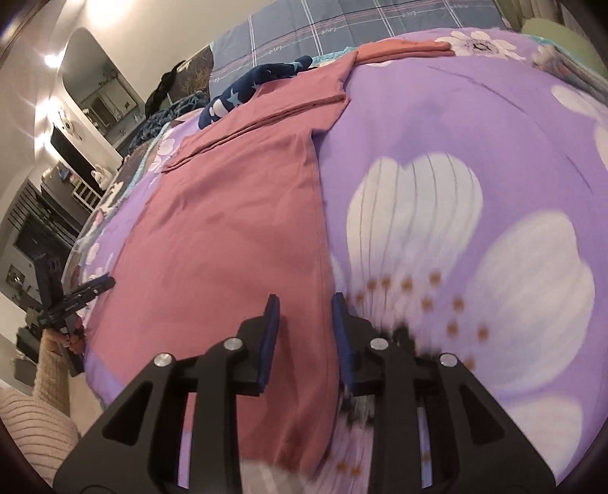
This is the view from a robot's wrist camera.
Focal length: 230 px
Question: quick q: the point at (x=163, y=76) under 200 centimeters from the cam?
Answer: yes

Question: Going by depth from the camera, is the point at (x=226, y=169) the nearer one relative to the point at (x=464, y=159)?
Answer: no

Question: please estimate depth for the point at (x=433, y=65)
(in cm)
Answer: 20.9 centimeters

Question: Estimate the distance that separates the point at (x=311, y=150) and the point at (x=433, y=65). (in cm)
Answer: 22.7 centimeters

